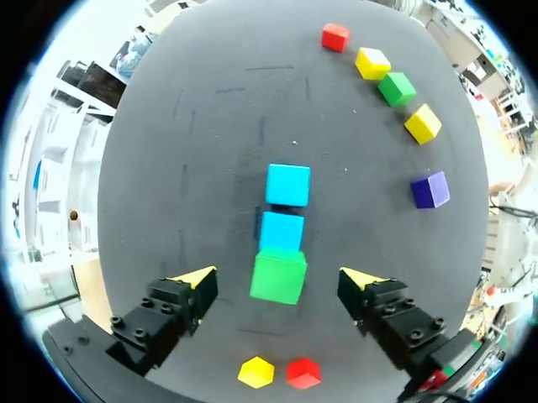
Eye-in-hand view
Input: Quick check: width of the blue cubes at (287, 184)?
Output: Just about 1.2 inches.
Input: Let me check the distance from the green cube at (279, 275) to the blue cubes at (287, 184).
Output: I'd say 2.6 inches.
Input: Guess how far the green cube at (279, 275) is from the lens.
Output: The camera is 4.0 inches from the green cube at (279, 275).
